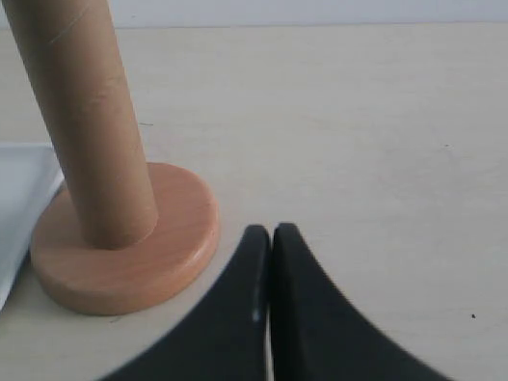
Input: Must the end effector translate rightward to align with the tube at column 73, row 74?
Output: No
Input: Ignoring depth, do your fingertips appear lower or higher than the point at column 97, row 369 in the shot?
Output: The fingertips are higher in the shot.
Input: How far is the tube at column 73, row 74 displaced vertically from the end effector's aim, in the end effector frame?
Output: Nudge it 1.6 centimetres up.
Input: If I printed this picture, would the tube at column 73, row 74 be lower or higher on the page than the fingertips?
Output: The tube at column 73, row 74 is higher in the picture.
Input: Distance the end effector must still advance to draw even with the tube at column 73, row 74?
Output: 13.1 centimetres ahead.
